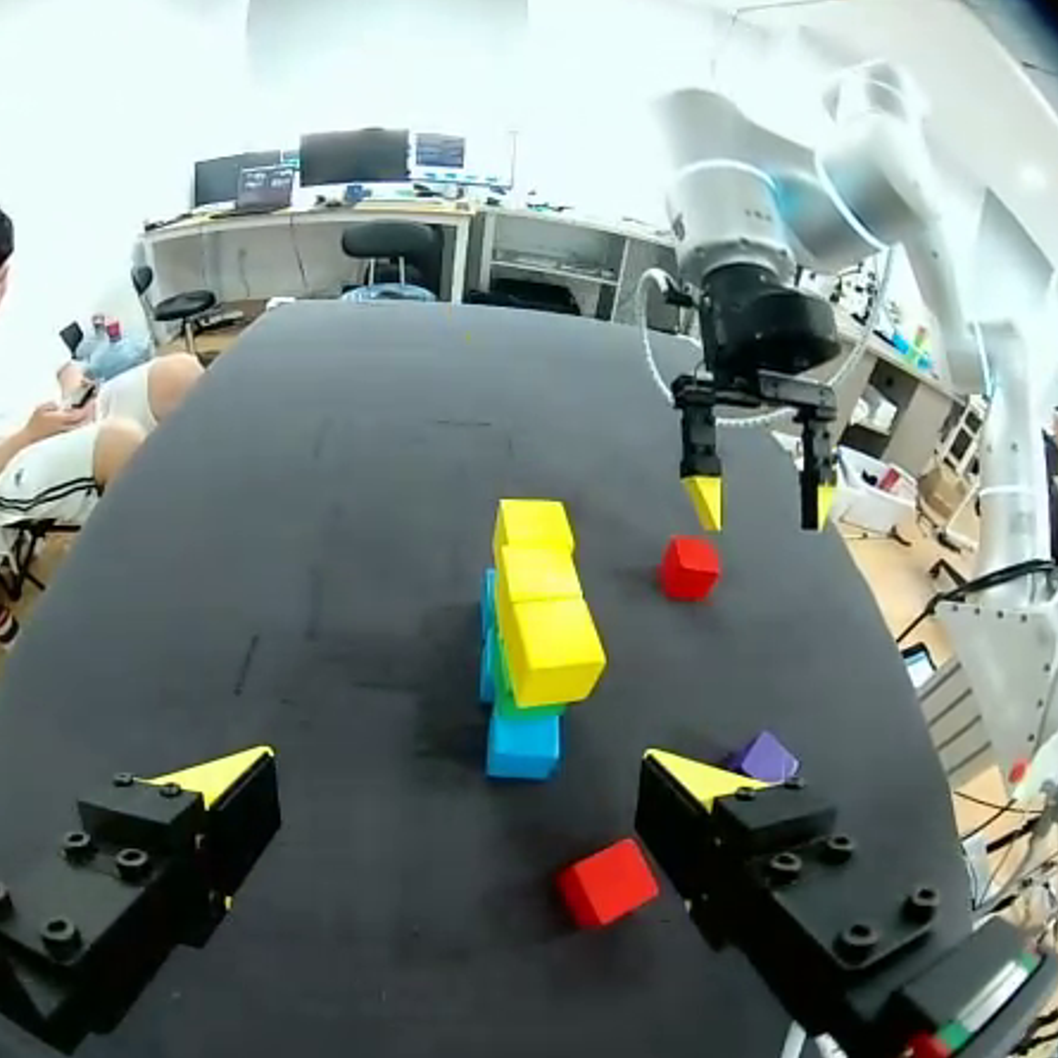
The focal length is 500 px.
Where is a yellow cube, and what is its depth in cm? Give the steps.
Position in the image: (552, 645)
Edge pixels: (543, 601), (563, 701)
Size in the image = √((563 - 543)² + (701 - 601)²) = 102 px
True size ≈ 4.0 cm
Distance from the camera = focal length · true size / size in the image = 500 · 4.0 / 102 = 19.6 cm
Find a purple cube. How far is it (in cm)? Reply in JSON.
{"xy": [761, 759], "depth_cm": 21.1}
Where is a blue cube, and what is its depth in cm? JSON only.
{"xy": [519, 742], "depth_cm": 21.6}
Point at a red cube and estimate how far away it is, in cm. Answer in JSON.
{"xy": [605, 885], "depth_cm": 17.3}
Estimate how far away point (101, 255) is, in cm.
158.3
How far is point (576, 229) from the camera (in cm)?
227.5
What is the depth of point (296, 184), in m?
2.085
